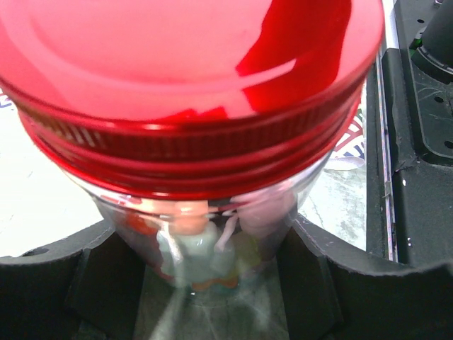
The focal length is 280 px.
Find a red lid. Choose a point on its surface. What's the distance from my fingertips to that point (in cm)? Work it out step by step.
Where the fingertips would meet: pixel (214, 204), depth: about 14.9 cm
Red lid: pixel (178, 99), depth: about 3.8 cm
Forward = object depth - fingertip depth = 3.8 - 14.9 = -11.1 cm
Right of the fingertips: about -0.1 cm
Down from the fingertips: about -2.8 cm
Straight-line distance = sqrt(forward^2 + right^2 + down^2) = sqrt((-11.1)^2 + (-0.1)^2 + (-2.8)^2) = 11.4 cm
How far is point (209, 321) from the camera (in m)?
0.125
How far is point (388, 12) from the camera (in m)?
0.261
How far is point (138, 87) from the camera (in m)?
0.039
